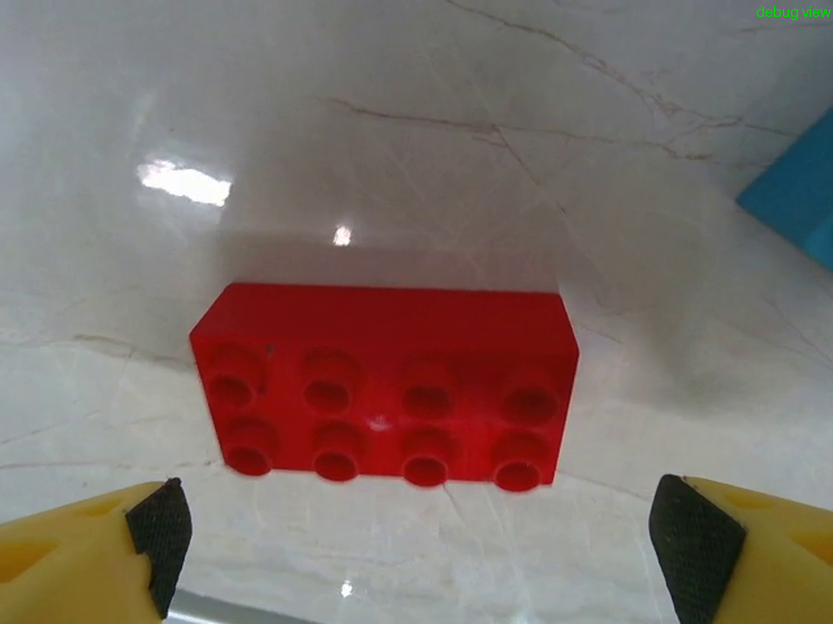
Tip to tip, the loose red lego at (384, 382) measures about 0.061 metres.
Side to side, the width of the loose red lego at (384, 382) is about 0.035 metres.
